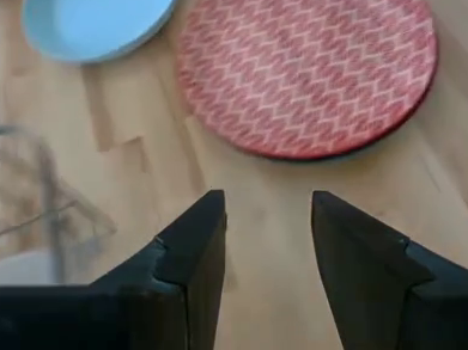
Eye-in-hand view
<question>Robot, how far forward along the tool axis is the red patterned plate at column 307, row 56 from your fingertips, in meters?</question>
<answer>0.235 meters.</answer>
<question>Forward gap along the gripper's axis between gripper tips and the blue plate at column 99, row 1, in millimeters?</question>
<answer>356 millimeters.</answer>
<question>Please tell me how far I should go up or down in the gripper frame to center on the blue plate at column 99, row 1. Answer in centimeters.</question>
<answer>5.2 centimeters up.</answer>
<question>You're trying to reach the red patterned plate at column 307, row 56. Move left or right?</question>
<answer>Right.</answer>
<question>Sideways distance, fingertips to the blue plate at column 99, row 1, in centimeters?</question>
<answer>16.0 centimeters to the left.</answer>
